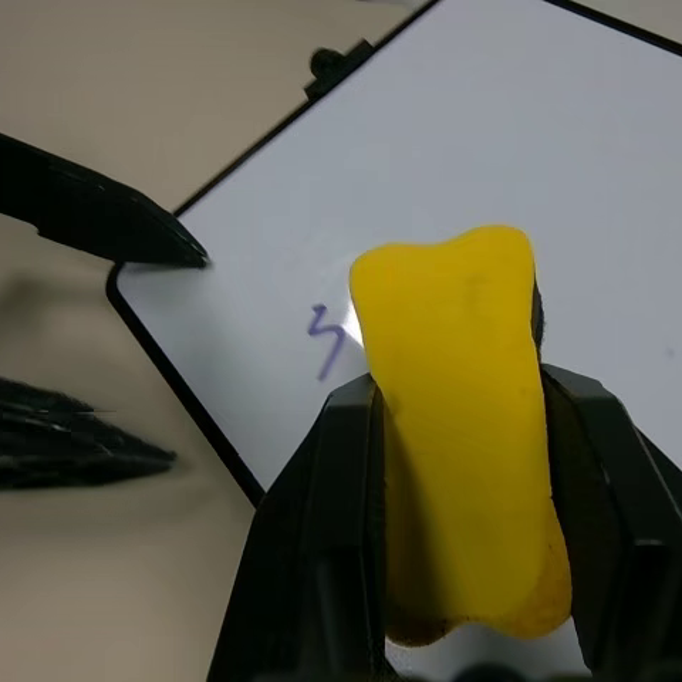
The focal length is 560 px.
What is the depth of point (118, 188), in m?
0.166
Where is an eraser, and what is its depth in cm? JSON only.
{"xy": [455, 428], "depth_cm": 8.7}
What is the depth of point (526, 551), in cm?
8.2
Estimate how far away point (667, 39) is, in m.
0.182
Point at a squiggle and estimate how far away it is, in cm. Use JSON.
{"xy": [338, 343], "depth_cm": 16.0}
